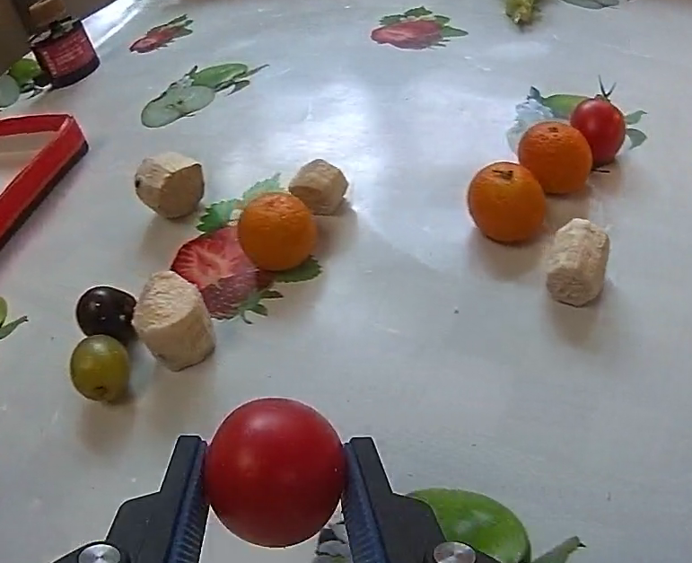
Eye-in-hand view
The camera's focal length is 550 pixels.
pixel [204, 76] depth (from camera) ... 41 centimeters
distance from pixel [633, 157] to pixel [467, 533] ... 21 centimeters
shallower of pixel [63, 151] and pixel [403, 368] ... Pixel [403, 368]
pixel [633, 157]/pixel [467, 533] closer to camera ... Pixel [467, 533]
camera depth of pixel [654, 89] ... 31 centimeters
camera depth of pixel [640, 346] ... 19 centimeters
